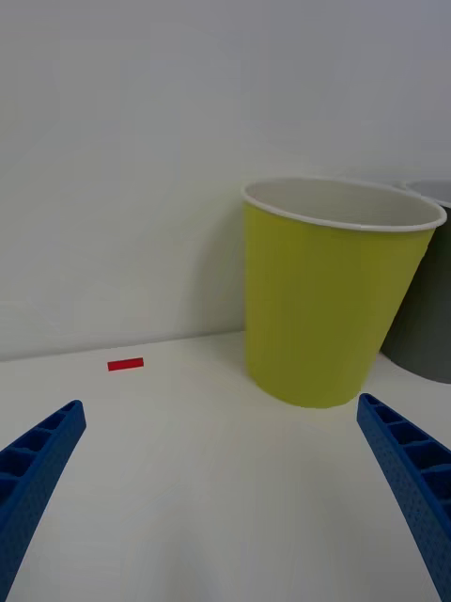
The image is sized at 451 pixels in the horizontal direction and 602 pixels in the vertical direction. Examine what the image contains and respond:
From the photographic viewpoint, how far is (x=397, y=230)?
11.98 inches

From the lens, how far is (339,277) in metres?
0.335

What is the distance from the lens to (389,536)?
12.18 inches

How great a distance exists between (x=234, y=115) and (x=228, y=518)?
402 millimetres

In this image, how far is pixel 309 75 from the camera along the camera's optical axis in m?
0.408

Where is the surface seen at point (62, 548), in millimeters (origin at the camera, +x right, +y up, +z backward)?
(-126, -192, -285)

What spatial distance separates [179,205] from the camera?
439 millimetres

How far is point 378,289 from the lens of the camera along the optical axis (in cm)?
34.4

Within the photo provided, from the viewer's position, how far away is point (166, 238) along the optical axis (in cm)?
45.6

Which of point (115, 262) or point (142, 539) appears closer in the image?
point (142, 539)

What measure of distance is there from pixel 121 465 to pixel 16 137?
0.333 meters

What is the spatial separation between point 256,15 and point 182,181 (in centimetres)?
17.8

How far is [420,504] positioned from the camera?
0.322 feet

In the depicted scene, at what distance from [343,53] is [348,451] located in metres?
0.434

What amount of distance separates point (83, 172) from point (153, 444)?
29.3 cm

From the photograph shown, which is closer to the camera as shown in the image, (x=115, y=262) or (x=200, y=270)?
(x=115, y=262)

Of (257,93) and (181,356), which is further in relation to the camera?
(181,356)

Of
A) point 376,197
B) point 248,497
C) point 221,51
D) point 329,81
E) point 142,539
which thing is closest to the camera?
point 142,539

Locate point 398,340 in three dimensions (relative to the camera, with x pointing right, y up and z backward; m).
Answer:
(0.240, -0.051, -0.505)

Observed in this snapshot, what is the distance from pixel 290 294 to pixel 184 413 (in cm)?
18.1

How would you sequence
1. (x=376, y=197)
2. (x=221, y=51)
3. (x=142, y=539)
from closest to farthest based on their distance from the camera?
(x=142, y=539) < (x=221, y=51) < (x=376, y=197)

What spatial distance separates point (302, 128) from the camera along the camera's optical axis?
1.423ft

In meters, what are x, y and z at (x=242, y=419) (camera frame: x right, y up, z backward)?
(0.021, -0.132, -0.416)
